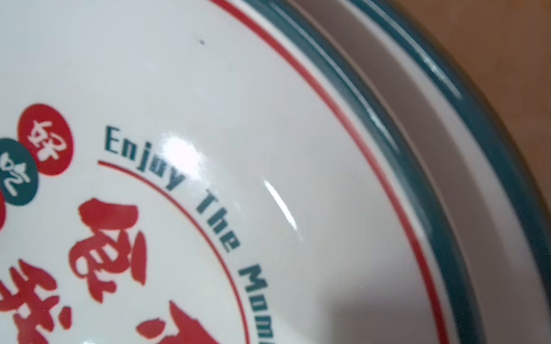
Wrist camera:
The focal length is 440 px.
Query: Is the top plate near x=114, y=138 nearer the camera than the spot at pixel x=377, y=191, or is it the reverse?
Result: spot at pixel x=377, y=191
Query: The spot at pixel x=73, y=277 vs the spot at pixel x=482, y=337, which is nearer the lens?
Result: spot at pixel x=482, y=337
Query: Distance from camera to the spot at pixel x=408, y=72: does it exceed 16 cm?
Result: no
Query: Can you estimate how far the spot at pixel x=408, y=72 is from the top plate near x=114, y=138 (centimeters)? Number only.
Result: 7.1
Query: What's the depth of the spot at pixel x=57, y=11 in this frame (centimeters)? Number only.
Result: 9.9
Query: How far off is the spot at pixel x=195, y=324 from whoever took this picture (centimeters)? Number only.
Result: 11.6
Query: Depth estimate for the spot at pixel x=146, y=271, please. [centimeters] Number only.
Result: 11.8
